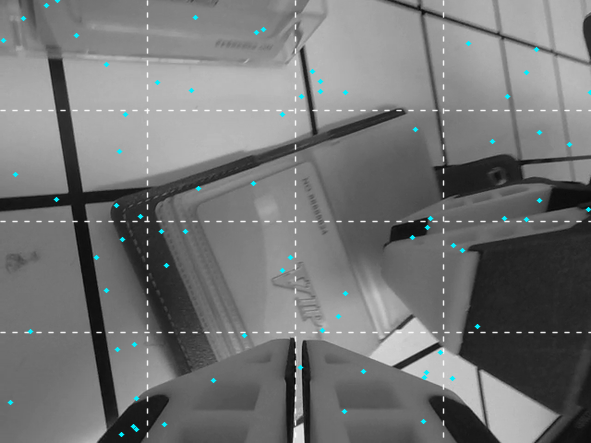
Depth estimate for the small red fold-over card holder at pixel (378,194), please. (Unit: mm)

174 mm

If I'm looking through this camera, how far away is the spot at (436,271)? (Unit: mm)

115 mm

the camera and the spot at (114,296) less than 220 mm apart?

yes

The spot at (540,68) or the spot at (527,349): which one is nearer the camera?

the spot at (527,349)

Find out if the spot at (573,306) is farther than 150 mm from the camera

no

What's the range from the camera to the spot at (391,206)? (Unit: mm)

178 mm

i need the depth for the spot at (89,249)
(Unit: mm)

114 mm

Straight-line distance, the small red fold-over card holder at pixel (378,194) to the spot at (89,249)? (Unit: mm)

123 mm

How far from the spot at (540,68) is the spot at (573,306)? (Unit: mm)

306 mm

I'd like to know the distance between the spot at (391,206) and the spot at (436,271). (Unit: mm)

68 mm

